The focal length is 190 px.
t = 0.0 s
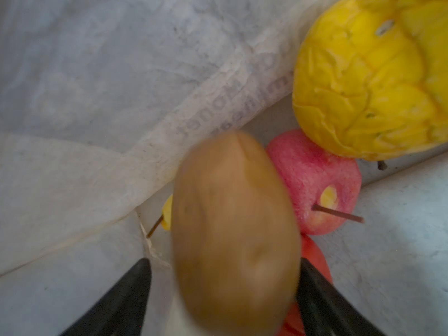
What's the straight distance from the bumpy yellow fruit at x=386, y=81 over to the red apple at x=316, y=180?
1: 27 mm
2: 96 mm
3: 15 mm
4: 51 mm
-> 4: 51 mm
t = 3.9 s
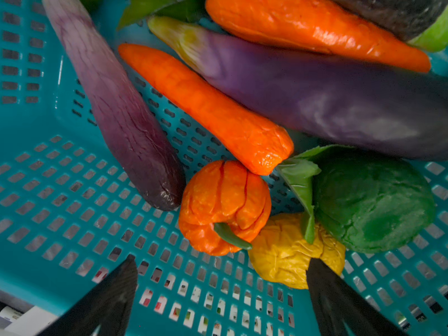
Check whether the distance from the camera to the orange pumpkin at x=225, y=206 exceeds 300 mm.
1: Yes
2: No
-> 2: No
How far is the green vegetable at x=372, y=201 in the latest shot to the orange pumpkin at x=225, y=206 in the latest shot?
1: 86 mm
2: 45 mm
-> 1: 86 mm
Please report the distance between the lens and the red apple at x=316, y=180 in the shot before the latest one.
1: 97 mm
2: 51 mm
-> 1: 97 mm
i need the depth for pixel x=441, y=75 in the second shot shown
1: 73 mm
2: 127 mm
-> 2: 127 mm
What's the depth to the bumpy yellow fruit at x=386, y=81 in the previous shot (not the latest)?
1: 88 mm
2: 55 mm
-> 2: 55 mm
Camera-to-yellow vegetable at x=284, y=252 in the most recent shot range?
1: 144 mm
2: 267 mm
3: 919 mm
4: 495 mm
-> 1: 144 mm
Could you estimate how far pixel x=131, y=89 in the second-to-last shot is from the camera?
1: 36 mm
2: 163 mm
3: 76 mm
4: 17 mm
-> 3: 76 mm
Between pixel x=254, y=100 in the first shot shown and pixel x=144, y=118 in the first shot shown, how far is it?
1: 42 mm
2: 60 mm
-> 2: 60 mm
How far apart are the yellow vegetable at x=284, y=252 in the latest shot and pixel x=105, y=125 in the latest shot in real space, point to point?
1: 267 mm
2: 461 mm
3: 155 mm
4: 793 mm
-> 3: 155 mm
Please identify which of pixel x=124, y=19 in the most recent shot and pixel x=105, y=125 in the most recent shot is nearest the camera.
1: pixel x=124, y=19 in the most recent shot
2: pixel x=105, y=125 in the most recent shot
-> 1: pixel x=124, y=19 in the most recent shot
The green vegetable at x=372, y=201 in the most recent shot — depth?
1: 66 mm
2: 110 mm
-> 2: 110 mm
